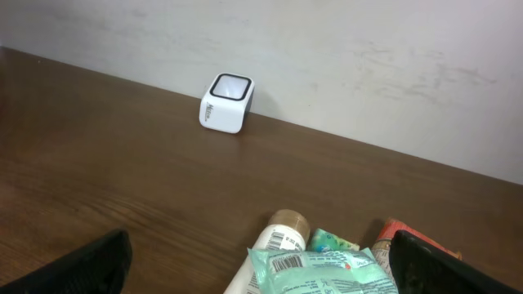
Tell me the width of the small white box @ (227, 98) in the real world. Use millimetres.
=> 94 millimetres
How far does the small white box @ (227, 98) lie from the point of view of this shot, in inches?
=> 21.2 inches
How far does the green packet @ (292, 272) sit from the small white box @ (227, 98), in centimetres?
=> 39.7 centimetres
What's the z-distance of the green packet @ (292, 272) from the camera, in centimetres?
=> 20.2 centimetres
